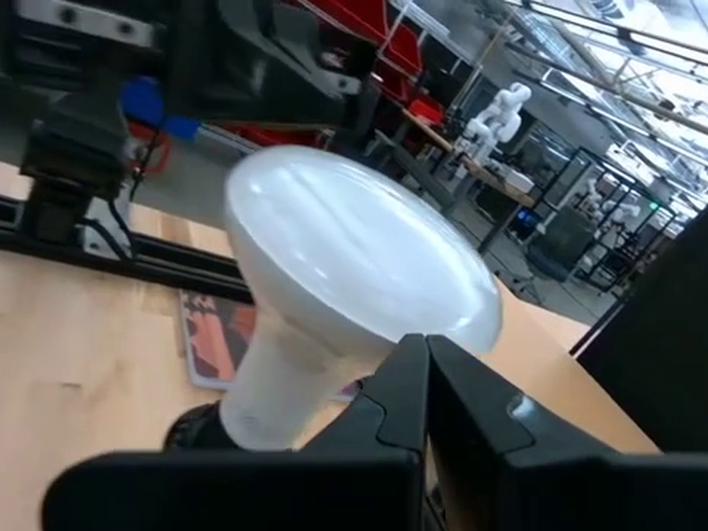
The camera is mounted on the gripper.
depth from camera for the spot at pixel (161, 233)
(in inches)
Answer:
26.1 inches
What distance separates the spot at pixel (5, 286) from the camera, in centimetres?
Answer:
45.6 centimetres
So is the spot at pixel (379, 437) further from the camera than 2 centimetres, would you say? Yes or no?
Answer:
yes
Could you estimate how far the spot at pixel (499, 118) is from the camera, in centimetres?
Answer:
304.0 centimetres
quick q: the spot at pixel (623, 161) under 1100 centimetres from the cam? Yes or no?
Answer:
yes
